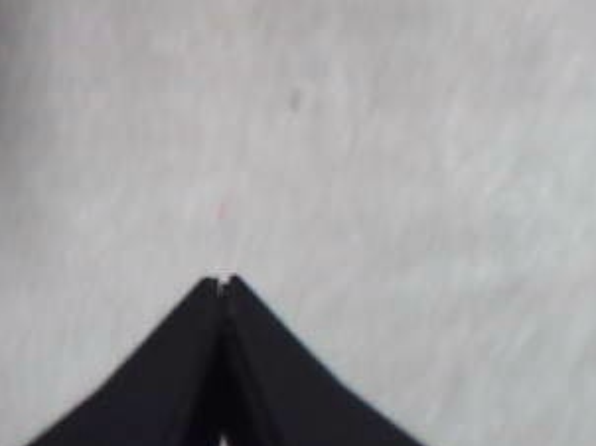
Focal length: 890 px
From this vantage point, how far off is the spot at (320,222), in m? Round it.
0.32 meters

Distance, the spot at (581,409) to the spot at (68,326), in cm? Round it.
22 centimeters

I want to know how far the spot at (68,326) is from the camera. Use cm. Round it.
27 centimeters

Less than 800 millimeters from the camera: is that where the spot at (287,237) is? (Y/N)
Y

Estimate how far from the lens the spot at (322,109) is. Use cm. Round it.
32 centimeters

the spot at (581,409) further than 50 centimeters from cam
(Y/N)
N

